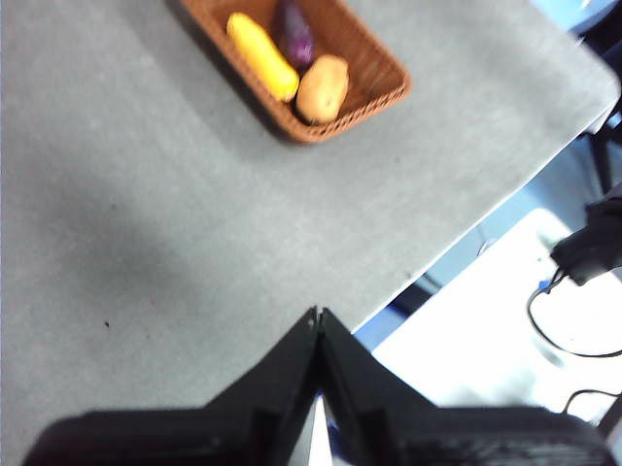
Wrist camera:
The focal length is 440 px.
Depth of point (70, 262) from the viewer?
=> Approximately 42.1cm.
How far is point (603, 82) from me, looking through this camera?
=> Approximately 77.0cm.
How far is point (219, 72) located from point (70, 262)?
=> Approximately 29.2cm.
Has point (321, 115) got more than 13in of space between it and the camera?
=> Yes.
